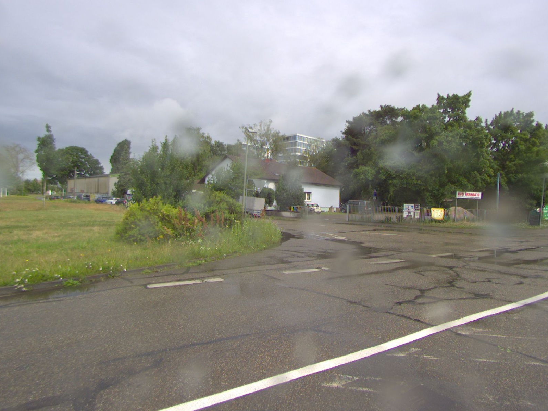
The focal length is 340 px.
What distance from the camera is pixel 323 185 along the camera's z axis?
184 feet

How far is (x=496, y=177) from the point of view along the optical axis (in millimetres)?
28580

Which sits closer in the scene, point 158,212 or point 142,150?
point 158,212

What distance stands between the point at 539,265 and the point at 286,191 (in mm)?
25482

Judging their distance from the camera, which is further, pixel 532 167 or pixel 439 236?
pixel 532 167

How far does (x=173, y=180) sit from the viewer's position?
1357 centimetres

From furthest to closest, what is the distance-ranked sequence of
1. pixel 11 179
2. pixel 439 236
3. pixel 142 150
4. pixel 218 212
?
pixel 11 179 > pixel 439 236 > pixel 142 150 > pixel 218 212

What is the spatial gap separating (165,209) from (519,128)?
34.7 m

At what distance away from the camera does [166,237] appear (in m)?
10.6

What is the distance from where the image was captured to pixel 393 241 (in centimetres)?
1505

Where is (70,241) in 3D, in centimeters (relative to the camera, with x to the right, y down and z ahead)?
(-561, 95, 906)

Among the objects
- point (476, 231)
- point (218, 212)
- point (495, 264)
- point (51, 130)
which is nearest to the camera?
point (495, 264)

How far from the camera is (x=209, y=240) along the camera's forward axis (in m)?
10.5

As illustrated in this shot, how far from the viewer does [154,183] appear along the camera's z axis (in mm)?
13198

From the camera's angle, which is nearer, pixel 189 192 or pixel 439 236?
pixel 189 192

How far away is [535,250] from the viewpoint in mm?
12978

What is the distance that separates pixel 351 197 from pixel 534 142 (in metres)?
34.2

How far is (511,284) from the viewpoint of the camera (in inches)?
279

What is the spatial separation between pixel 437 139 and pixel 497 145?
10965 millimetres

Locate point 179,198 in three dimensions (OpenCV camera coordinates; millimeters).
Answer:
(-3721, -269, 13066)

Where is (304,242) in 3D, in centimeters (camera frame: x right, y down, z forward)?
(123, 145, 1389)

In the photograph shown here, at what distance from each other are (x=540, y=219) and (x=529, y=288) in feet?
98.4

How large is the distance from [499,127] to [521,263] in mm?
24557
